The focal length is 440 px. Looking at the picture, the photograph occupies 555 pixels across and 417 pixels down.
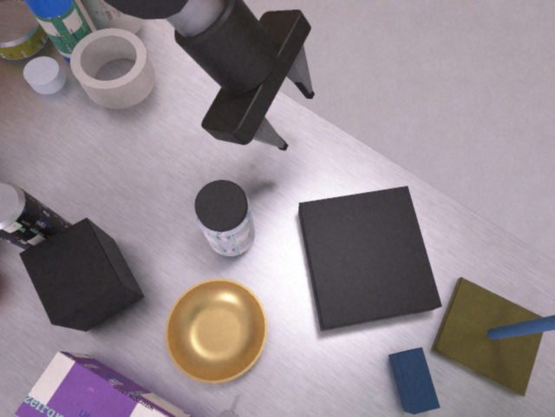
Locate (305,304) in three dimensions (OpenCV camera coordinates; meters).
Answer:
(0.036, 0.120, 0.553)

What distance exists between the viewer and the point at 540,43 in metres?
1.604

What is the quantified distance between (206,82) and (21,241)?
330 millimetres

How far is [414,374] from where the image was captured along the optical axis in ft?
1.583

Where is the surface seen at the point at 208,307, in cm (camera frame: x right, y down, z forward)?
(-8.4, 12.2, 54.9)

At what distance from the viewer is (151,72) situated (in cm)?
65.0

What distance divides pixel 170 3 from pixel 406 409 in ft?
1.565

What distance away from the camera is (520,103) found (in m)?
1.512

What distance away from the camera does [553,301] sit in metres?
0.550

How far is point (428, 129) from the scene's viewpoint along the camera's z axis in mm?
1478

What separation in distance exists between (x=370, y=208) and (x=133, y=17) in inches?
17.93

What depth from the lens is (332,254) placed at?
0.539m

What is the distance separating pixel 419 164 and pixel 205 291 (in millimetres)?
1075

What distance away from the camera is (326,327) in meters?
0.509

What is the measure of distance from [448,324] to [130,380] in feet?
1.257

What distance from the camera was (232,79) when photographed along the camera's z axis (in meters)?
0.435

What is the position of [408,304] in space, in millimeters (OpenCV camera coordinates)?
(157, 114, 517)

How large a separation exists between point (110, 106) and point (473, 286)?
1.812 ft
